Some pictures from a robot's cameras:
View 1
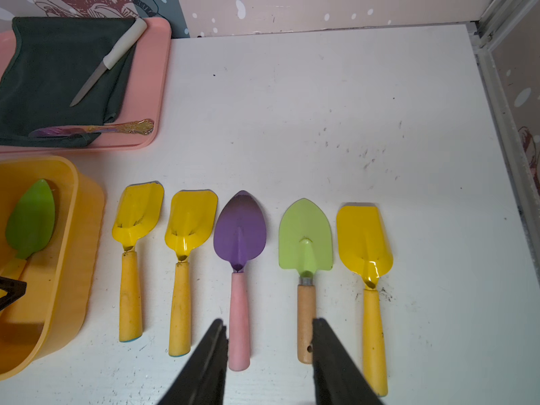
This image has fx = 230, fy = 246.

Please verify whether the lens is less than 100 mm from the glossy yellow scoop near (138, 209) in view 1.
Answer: no
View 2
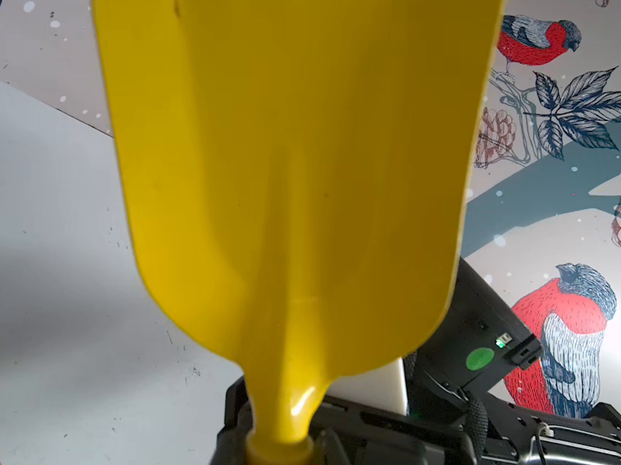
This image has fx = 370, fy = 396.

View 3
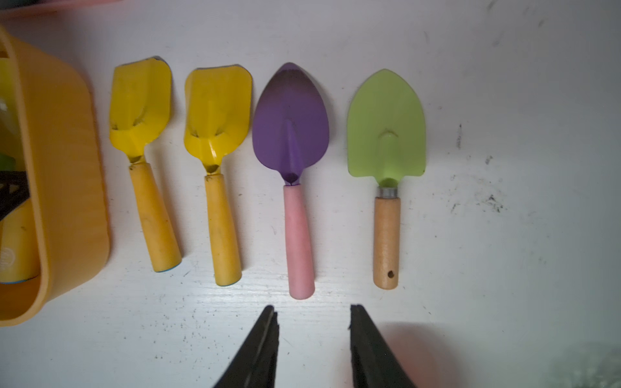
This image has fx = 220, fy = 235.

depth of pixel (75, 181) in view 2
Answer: It's about 489 mm away.
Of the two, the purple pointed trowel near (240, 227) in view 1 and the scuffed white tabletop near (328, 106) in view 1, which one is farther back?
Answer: The scuffed white tabletop.
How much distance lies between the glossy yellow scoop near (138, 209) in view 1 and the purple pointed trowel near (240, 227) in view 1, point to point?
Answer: Just about 150 mm.
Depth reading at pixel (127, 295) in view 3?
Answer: 247 mm, roughly.
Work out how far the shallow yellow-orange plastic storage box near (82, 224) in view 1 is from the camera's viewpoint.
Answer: Approximately 292 mm.
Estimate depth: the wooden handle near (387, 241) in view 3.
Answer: Close to 196 mm.
